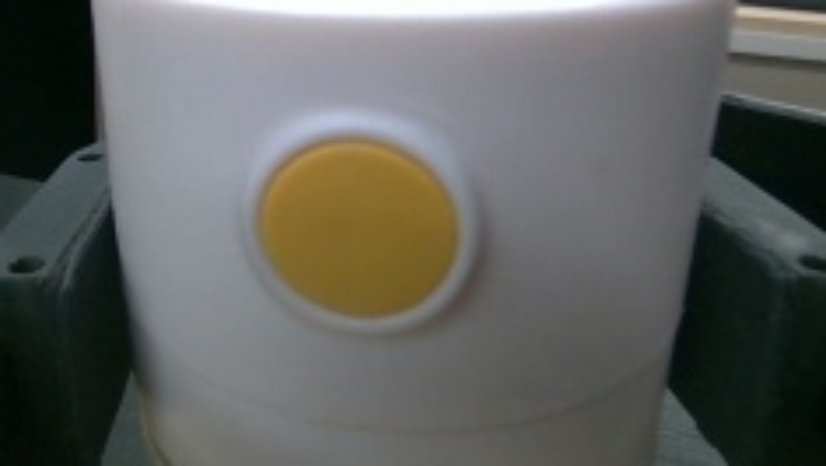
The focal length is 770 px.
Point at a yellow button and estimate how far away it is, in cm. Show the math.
Location: (358, 218)
Endpoints: (260, 229), (460, 229)
Size in pixels = 460 - 260 = 200 px
Real size ≈ 1.6 cm
Distance = focal length · real size / size in pixels = 770 · 1.6 / 200 = 6.2 cm
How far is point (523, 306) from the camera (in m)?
0.062
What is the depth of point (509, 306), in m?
0.062
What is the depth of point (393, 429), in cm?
6.6
